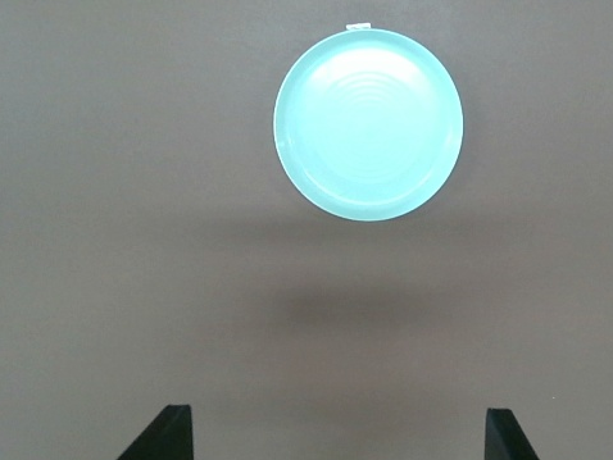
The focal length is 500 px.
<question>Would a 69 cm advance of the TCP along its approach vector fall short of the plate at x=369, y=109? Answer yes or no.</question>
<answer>no</answer>
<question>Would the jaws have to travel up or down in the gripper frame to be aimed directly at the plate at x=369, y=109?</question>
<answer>up</answer>
